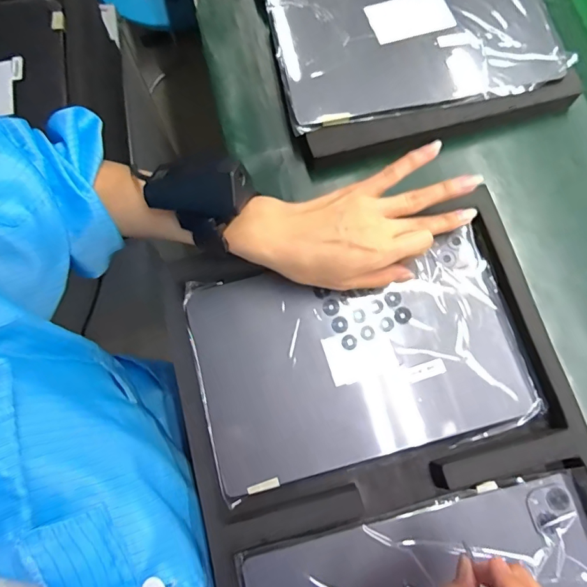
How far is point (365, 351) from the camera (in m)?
0.354
